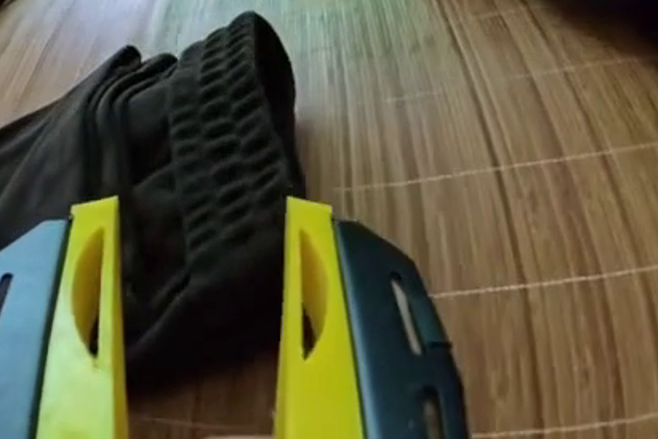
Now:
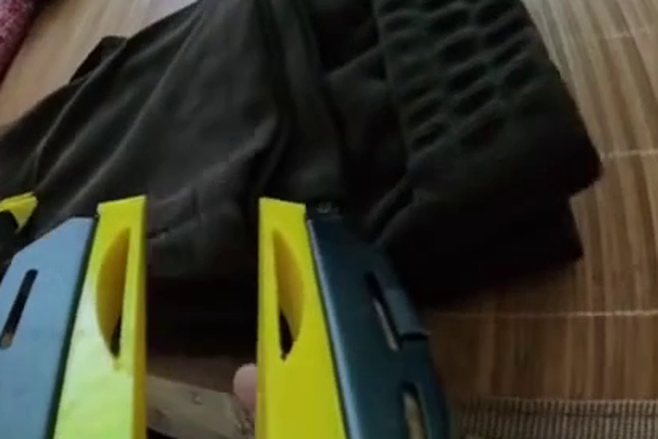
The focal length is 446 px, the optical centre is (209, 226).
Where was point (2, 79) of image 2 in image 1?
out of view
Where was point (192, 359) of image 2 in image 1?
out of view
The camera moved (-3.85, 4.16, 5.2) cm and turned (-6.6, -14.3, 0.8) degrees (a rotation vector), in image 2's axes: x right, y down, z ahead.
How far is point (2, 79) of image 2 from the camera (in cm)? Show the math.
In image 1: out of view, so can't triangulate
Depth ≈ 102.6 cm
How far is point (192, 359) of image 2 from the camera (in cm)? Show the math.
In image 1: out of view, so can't triangulate
Depth ≈ 27.5 cm
